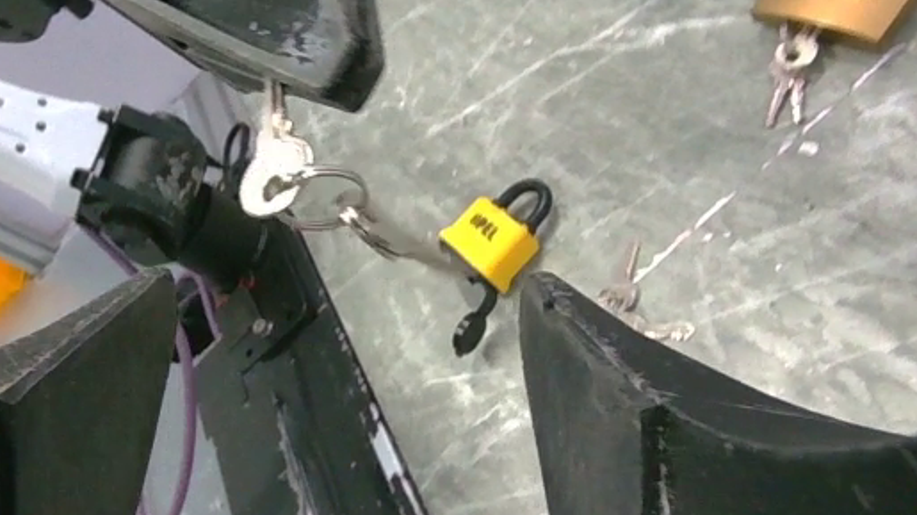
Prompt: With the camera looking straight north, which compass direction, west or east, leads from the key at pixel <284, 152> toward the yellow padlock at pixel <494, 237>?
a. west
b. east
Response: b

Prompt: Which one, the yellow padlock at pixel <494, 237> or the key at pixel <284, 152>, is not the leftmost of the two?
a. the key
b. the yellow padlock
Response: b

